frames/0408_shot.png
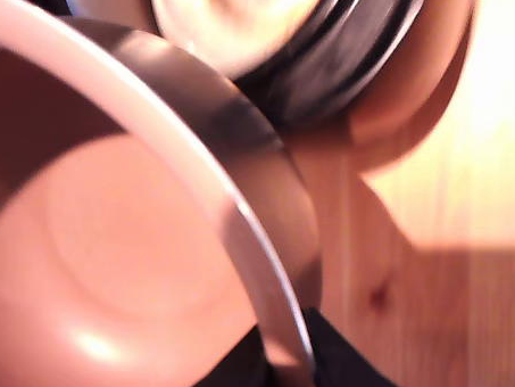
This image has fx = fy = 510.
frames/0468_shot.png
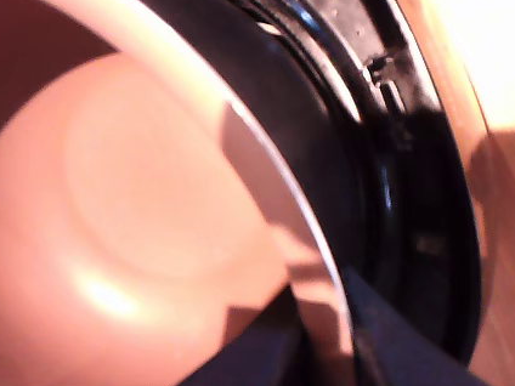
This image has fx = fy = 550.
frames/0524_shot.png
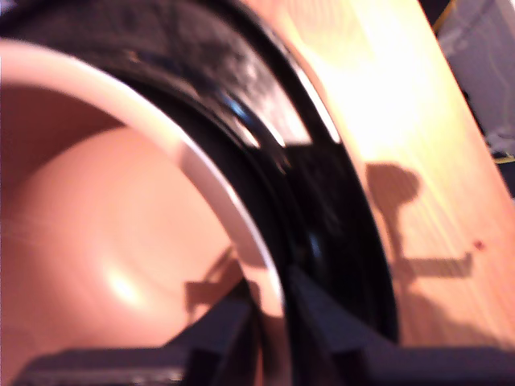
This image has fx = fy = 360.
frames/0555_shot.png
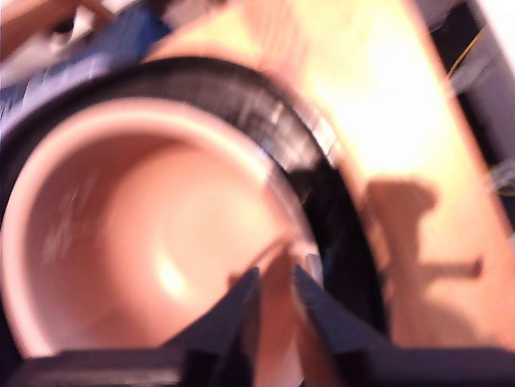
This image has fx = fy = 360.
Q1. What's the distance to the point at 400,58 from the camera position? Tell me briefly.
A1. Close to 12.2 inches.

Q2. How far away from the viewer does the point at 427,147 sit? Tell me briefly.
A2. It's 12.2 inches away.

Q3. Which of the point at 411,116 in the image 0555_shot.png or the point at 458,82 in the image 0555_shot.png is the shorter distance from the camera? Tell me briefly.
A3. It looks like the point at 411,116 in the image 0555_shot.png is nearer.

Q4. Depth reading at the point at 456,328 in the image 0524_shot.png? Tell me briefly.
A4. Estimated at 11.3 inches.

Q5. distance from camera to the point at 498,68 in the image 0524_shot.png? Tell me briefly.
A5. Approximately 24.0 inches.

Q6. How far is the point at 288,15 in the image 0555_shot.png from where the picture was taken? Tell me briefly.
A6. About 13.3 inches from the camera.

